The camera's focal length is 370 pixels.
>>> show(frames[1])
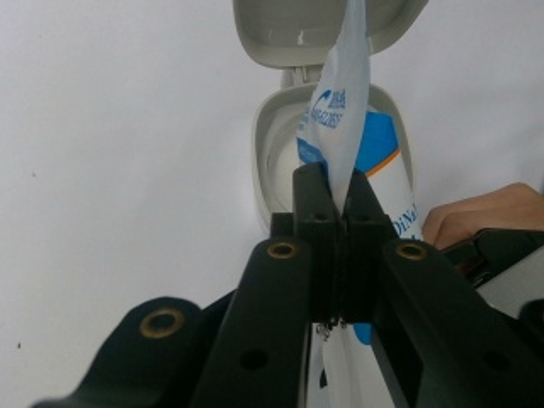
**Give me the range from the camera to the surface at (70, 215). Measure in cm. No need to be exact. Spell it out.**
twenty-seven centimetres

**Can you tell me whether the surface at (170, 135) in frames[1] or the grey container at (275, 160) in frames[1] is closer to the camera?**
the grey container at (275, 160) in frames[1]

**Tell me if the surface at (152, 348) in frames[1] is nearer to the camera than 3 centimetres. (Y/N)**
N

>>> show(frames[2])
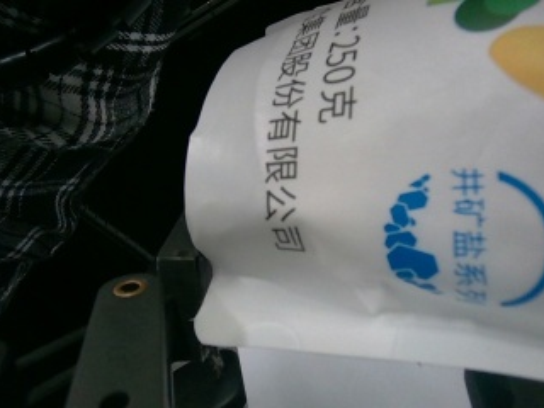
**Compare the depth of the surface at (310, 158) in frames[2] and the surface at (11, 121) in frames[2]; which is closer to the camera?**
the surface at (310, 158) in frames[2]

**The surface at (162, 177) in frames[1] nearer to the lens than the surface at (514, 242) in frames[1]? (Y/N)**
N

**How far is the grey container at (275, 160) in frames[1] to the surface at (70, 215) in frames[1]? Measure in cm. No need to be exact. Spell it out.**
sixteen centimetres

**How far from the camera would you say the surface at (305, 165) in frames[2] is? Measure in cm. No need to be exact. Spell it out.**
seven centimetres

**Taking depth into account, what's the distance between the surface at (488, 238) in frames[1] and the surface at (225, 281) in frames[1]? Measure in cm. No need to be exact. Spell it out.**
seventeen centimetres

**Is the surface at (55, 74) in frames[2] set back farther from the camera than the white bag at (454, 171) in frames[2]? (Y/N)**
Y

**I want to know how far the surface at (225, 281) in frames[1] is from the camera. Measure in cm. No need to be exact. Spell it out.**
twenty-six centimetres

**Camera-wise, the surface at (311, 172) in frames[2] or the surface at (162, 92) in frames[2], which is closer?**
the surface at (311, 172) in frames[2]

